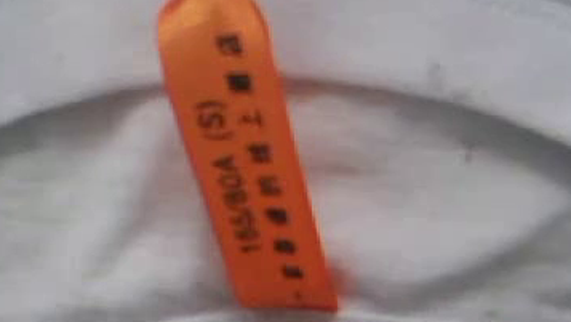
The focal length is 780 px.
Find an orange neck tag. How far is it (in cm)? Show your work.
Pixel: (245, 141)
Endpoints: (192, 164), (291, 138)
Apparent size = sqrt((291 - 192)^2 + (164 - 138)^2) = 102 px
True size ≈ 1.2 cm
Distance from the camera = focal length * true size / apparent size = 780 * 1.2 / 102 = 9.2 cm
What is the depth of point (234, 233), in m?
0.101
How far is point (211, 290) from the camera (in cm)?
11.4
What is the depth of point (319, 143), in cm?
11.0
